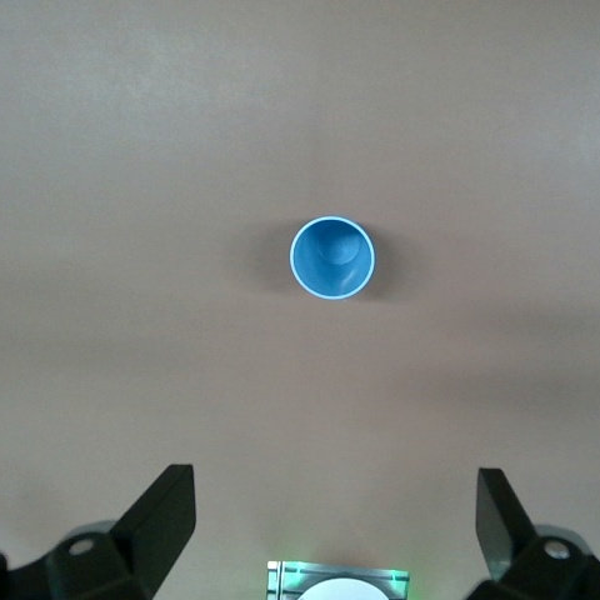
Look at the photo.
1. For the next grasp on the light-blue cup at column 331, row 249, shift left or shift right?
left
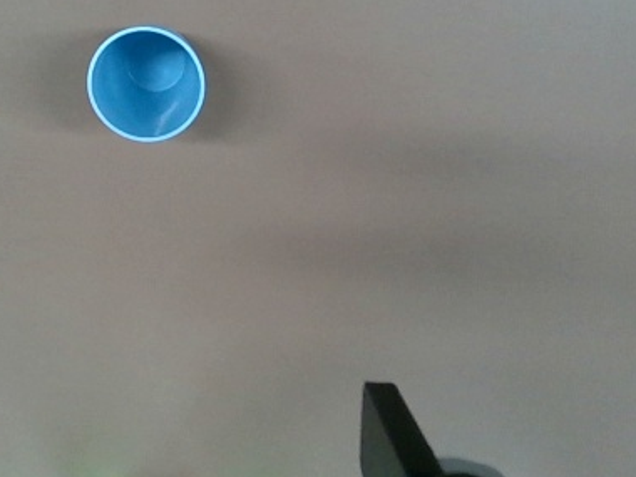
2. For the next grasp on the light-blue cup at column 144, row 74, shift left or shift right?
left
